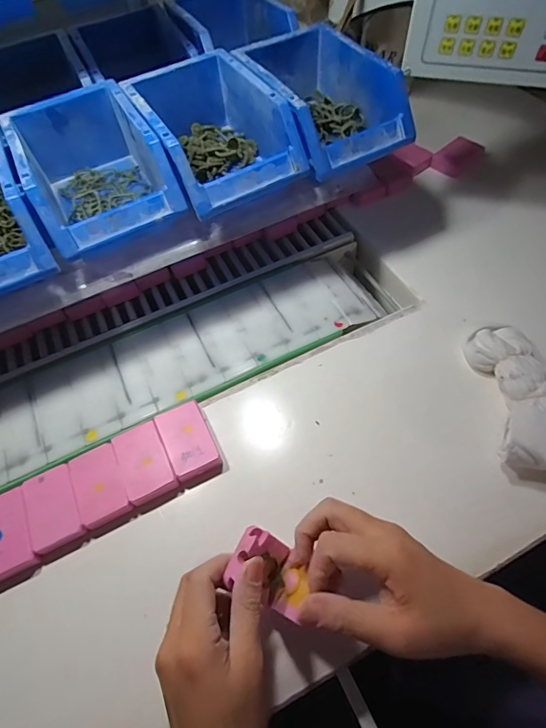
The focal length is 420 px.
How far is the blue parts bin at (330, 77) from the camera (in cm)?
45.6
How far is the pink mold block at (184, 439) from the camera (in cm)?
40.9
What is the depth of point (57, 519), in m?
0.373
